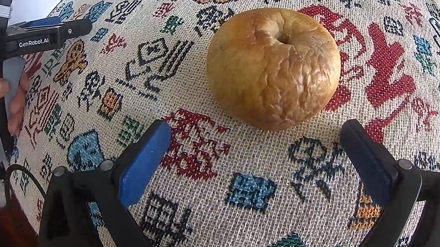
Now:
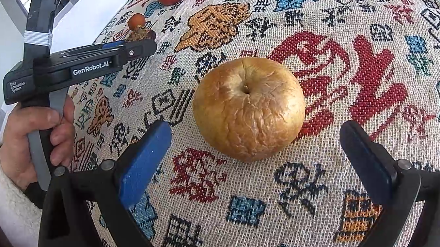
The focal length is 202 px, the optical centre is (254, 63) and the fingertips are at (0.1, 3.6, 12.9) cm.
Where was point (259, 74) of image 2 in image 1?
[302, 26]
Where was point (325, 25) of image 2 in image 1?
[342, 5]
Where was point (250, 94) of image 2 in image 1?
[294, 45]
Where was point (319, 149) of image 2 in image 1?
[336, 126]
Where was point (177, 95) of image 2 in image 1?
[170, 45]
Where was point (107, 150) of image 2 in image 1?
[75, 102]
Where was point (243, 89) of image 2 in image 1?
[283, 39]
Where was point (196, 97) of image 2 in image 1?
[221, 40]
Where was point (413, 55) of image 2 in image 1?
[419, 54]
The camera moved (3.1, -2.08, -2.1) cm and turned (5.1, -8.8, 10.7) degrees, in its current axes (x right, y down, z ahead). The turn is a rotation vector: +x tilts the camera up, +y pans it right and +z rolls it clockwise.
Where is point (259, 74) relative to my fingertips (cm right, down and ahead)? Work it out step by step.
Match in image 1: (302, 26)
Lens distortion: small
Corrected for the turn = (302, 26) rotated by (-5.1, 8.8, -10.7) degrees = (329, 32)
Parallax in x = 329 - 259 = 70 px
Pixels from centre = 329 - 254 = 75 px
Depth = (focal length * move right - pixels from centre * move ahead) / parallax = (202 * 3.1 - 75 * (-2.1)) / 70 = (626.2 - (-157.5)) / 70 = 783.7 / 70 = 11.2 cm
Right of the camera = (x - centre x) * depth / focal length = (259 - 254) * 11.2 / 202 = 0.3 cm
Down from the camera = (y - centre y) * depth / focal length = (74 - 63) * 11.2 / 202 = 0.6 cm
Offset = (right, down, depth) - fingertips = (0.3, 0.6, 11.2) - (0.1, 3.6, 12.9) = (0.2, -3.0, -1.7) cm
Between the fingers? no
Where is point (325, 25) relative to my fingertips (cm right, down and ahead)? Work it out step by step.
Match in image 1: (342, 5)
Lens distortion: too large to triangulate
Estimated depth ≈ 18.9 cm
Right of the camera ≈ 7.1 cm
Down from the camera ≈ -3.8 cm
Offset = (right, down, depth) - fingertips = (7.1, -3.8, 18.9) - (0.1, 3.6, 12.9) = (7.0, -7.4, 6.0) cm
Between the fingers? no
